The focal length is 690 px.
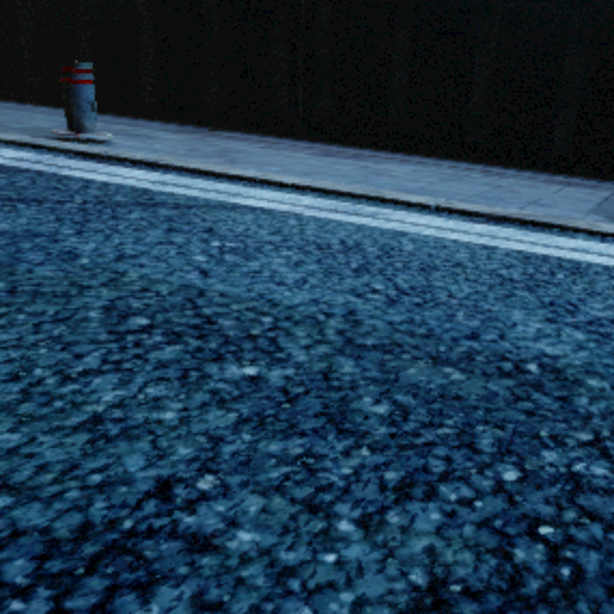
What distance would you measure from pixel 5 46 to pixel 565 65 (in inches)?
285

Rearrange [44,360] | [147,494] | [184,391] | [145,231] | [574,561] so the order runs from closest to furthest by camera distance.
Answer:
[574,561], [147,494], [184,391], [44,360], [145,231]

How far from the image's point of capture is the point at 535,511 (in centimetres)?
111

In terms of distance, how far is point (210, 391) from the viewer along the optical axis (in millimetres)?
1576

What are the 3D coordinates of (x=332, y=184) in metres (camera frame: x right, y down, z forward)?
(0.21, -0.80, 4.75)

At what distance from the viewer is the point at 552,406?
4.99 feet

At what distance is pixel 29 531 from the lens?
109 cm

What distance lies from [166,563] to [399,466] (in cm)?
45

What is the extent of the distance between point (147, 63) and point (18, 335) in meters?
7.87

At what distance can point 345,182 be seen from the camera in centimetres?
507

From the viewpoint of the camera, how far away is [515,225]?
156 inches

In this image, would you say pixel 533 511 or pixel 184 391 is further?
pixel 184 391

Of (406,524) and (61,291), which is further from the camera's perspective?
(61,291)

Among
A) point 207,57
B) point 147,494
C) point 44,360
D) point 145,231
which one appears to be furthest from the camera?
point 207,57

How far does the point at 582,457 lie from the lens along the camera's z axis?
129 cm

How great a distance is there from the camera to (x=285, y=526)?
3.56ft

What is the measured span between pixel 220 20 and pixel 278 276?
673cm

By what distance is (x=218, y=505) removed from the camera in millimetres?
1145

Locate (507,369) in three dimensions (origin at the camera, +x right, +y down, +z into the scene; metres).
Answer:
(0.53, 0.17, 1.73)

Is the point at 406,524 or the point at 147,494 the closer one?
the point at 406,524

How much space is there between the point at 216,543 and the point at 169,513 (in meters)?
0.11

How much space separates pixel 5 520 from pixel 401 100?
7079 mm

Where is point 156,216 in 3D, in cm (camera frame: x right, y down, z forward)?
(-66, -40, 344)
